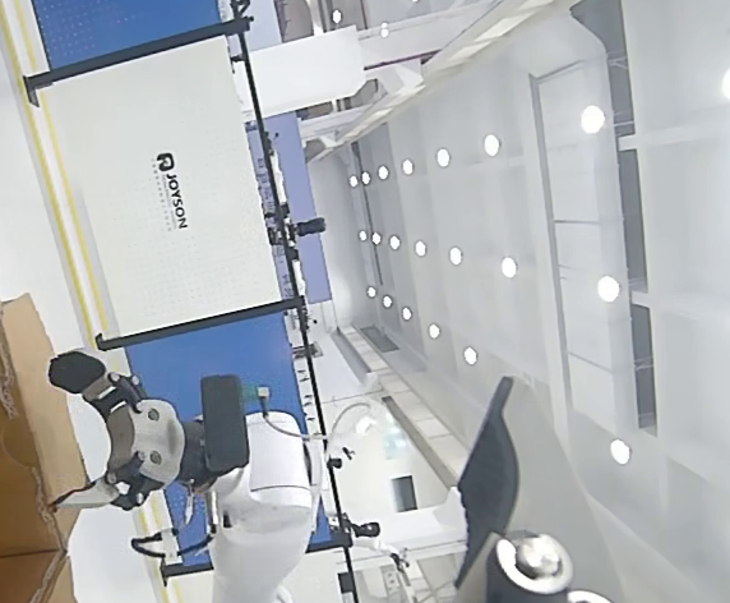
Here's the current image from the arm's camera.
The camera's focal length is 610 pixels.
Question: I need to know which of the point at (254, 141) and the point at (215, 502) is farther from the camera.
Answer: point at (254, 141)

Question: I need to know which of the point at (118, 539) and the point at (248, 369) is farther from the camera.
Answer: point at (248, 369)

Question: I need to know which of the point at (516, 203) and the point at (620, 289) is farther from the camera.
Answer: point at (516, 203)

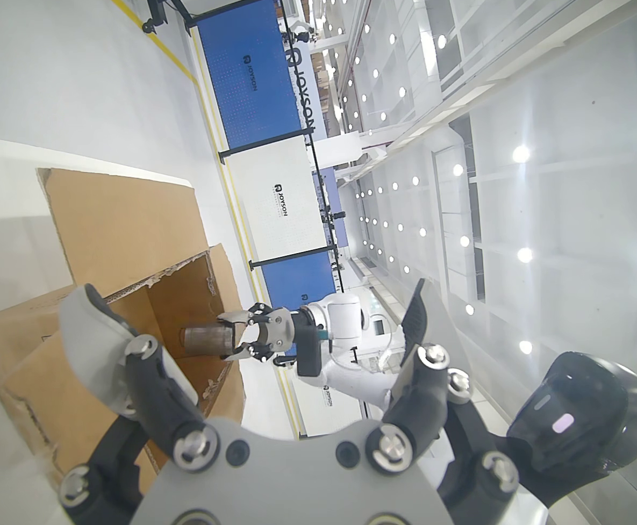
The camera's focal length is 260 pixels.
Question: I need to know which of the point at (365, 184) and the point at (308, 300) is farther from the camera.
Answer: point at (365, 184)

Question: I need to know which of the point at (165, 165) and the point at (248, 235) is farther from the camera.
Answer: point at (248, 235)

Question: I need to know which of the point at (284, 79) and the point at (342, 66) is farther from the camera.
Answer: point at (342, 66)

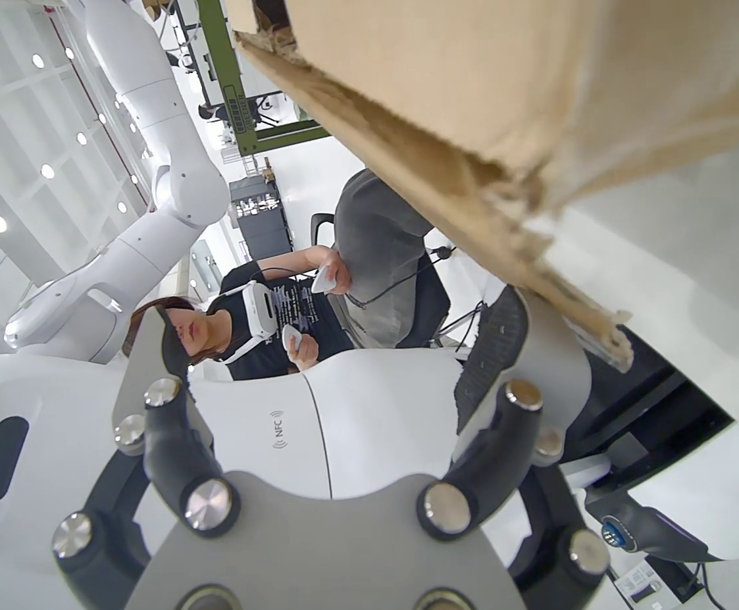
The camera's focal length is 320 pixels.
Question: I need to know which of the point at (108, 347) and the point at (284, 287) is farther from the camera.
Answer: point at (284, 287)

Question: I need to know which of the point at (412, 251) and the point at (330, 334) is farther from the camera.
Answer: point at (330, 334)

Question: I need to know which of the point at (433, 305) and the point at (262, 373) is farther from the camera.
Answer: point at (262, 373)

